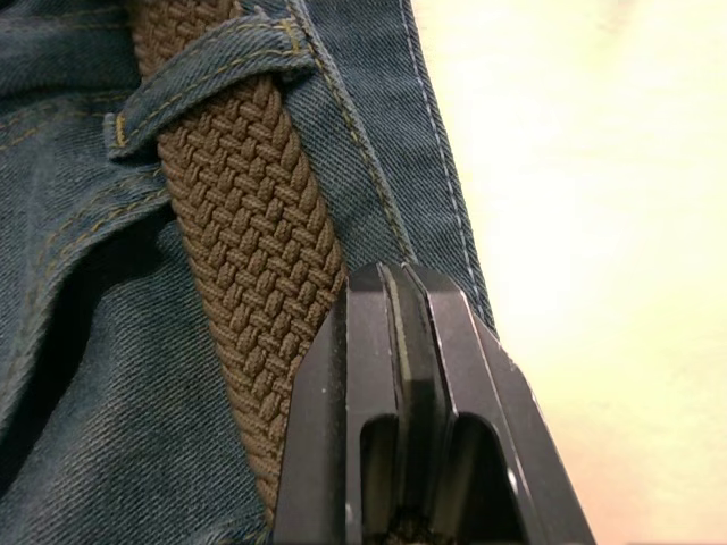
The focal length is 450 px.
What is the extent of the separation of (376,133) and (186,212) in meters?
0.047

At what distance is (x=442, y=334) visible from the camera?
66 mm

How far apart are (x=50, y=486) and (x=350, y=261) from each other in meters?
0.068

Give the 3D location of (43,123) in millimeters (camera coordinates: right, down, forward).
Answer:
(-78, -36, 108)

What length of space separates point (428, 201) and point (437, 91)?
38 mm

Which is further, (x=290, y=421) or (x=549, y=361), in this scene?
(x=549, y=361)

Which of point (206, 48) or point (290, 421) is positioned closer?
point (290, 421)

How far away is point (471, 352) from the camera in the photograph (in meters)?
0.064

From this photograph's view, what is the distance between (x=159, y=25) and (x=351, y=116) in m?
0.050

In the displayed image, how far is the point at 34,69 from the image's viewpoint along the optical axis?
0.352 ft

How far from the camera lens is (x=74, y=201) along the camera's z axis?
98 millimetres

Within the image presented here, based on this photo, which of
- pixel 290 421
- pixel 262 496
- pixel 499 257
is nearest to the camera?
pixel 290 421

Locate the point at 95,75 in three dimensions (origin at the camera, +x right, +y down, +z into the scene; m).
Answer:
(-0.067, -0.048, 0.111)

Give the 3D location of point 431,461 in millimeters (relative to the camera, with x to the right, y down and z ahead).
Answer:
(9, 27, 62)

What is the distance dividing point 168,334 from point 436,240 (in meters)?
0.061

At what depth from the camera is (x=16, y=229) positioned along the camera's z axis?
0.326 ft

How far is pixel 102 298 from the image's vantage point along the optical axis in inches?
3.73

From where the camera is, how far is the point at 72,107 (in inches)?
4.35

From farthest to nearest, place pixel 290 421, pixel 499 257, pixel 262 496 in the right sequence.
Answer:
pixel 499 257 > pixel 262 496 > pixel 290 421

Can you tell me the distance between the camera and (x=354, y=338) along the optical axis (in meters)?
0.065

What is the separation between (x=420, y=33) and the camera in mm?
126

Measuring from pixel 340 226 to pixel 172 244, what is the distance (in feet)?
0.123

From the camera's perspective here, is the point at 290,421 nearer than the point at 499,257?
Yes
